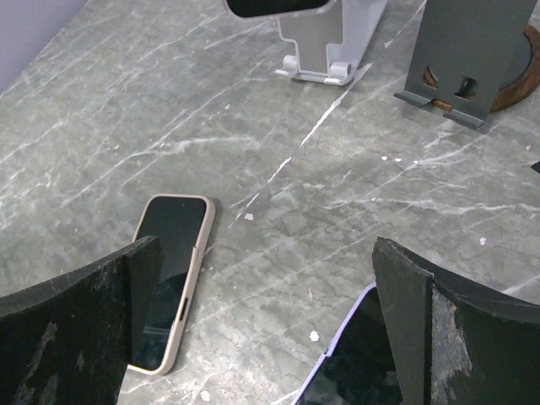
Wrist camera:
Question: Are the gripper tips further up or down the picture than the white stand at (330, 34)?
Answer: down

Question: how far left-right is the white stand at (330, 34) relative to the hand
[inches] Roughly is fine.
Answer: 2 right

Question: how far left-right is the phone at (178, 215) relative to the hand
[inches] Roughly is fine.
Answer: 3 left

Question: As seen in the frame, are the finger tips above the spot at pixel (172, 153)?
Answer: no

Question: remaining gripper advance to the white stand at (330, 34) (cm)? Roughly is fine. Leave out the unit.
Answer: 22

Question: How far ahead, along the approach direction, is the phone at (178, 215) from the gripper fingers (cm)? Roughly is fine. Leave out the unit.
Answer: 12

